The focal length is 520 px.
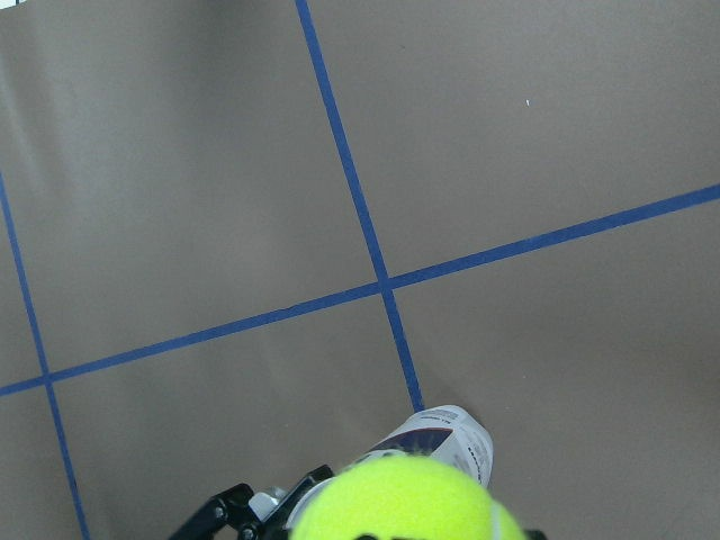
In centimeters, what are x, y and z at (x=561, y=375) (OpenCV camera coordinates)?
(15.6, 8.3, 40.1)

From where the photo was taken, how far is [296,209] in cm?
46.5

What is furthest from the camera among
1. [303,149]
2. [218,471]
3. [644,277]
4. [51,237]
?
[51,237]

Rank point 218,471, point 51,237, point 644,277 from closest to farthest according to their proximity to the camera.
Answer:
point 644,277
point 218,471
point 51,237

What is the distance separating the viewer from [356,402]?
1.495ft

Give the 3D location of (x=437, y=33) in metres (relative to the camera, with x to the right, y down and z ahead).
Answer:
(0.062, -0.190, 0.419)

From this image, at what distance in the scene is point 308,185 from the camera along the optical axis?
0.460 metres

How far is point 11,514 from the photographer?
595 mm

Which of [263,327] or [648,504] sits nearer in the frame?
[648,504]

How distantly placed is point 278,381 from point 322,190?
18.0 centimetres

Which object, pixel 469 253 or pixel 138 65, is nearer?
pixel 469 253

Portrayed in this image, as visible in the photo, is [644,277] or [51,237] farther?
[51,237]

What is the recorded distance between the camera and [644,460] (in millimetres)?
386

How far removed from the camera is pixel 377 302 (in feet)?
1.461

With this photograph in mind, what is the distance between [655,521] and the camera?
0.385m

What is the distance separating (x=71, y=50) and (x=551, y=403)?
0.573 metres

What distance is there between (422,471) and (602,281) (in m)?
0.298

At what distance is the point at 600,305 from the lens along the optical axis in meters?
0.390

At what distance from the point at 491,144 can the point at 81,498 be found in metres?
0.554

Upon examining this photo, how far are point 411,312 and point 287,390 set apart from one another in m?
0.139

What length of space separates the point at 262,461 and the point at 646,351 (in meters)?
0.342

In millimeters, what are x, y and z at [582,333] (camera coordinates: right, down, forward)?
(169, 50, 395)

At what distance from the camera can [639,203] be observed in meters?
0.379
